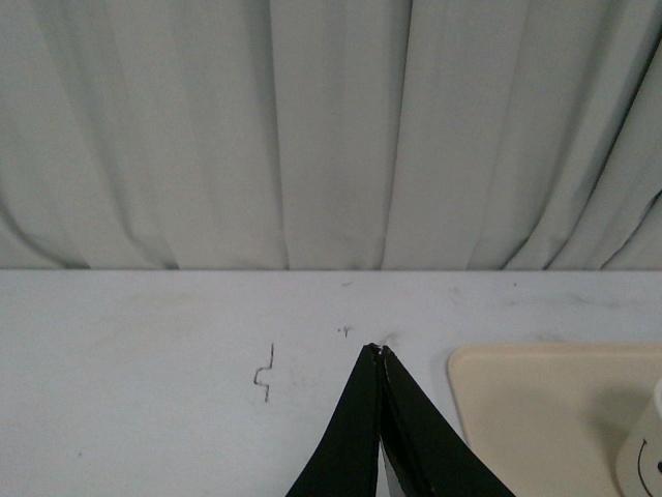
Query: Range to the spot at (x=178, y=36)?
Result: 14.0 in
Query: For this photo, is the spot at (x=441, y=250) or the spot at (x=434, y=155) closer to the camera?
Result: the spot at (x=434, y=155)
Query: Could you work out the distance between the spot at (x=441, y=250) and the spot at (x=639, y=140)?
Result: 8.8 in
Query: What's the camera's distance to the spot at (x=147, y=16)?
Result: 13.6 in
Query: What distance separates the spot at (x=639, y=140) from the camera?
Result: 15.9 in
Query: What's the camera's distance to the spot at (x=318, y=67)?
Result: 14.4 in
